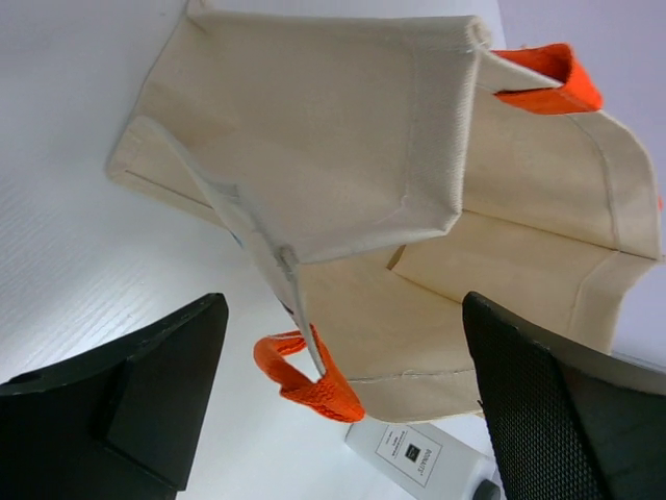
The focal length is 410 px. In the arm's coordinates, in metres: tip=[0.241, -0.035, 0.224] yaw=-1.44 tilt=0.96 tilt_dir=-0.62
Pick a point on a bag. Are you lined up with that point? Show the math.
Bag: at (396, 167)
Where the gripper would land if lowered vertically: (144, 230)
Offset right in the image ≈ 0.029 m
Offset up in the image ≈ 0.048 m
Image right, in the arm's axes = (cos(yaw), sin(yaw)) = (cos(-1.44), sin(-1.44)) = (0.130, -0.991)
Image up, in the arm's axes = (-sin(yaw), cos(yaw)) = (0.991, 0.130)
Move = offset right · image right + offset up · image up = 0.029 · (0.130, -0.991) + 0.048 · (0.991, 0.130) = (0.051, -0.022) m
New position = tip + move = (0.241, -0.035) + (0.051, -0.022) = (0.292, -0.057) m
Distance to move = √(0.051² + (-0.022)²) = 0.056 m
Lined up (within 0.02 m)? 0.056 ≥ 0.02, so no
